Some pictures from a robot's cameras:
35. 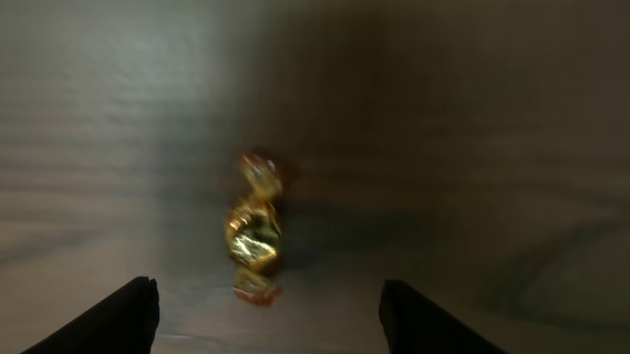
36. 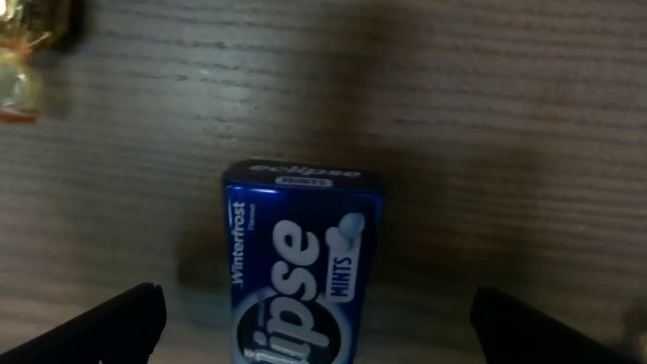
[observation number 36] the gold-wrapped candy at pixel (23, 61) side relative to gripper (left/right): left
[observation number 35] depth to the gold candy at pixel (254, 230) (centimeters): 13
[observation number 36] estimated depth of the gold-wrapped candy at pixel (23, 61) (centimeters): 8
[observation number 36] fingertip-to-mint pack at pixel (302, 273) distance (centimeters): 2
